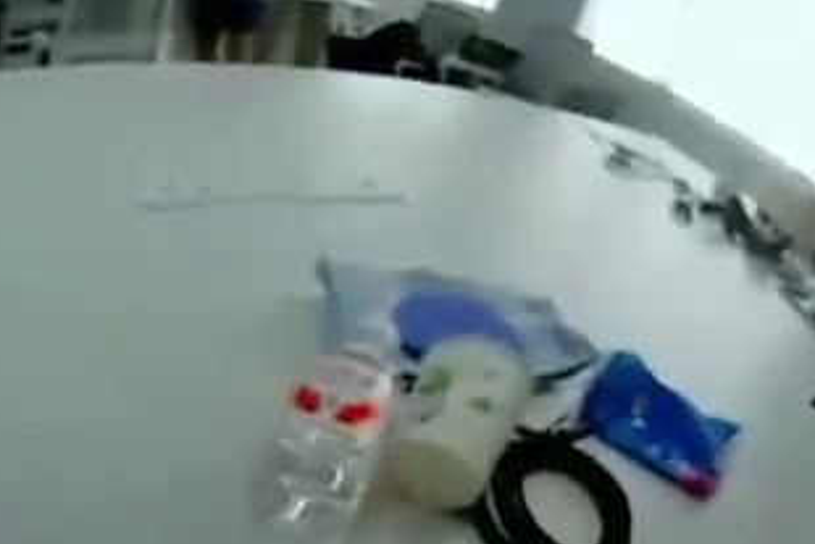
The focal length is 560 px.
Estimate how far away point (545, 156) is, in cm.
95.5
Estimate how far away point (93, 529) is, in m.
0.244
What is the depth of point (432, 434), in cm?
27.6
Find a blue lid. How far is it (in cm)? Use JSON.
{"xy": [432, 319], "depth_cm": 41.9}
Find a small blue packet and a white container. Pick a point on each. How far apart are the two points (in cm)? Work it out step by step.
Small blue packet: at (629, 411), depth ≈ 39.4 cm
White container: at (471, 392), depth ≈ 29.2 cm
Gap in the image plane ≈ 15.5 cm
Depth gap = 39.4 - 29.2 = 10.2 cm
Distance = √(gap in the image plane² + depth gap²) = √(15.5² + 10.2²) = 18.6 cm
